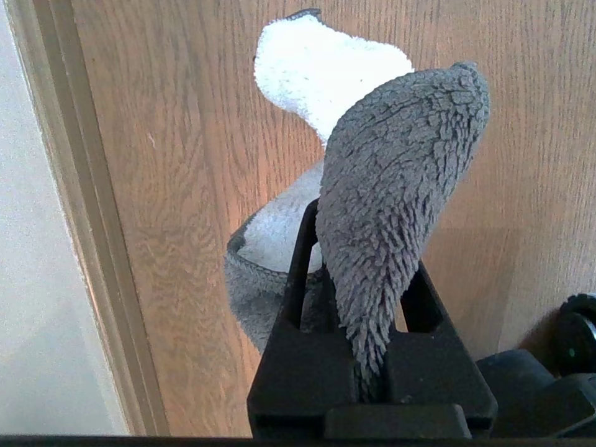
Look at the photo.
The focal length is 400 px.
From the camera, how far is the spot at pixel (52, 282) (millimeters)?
The depth is 406 millimeters.
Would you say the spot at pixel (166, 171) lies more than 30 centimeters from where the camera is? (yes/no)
yes
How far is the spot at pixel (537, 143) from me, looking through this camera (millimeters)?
440 millimeters or so.
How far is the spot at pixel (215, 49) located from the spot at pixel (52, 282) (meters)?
0.284 meters or so.
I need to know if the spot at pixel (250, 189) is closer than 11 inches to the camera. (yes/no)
no
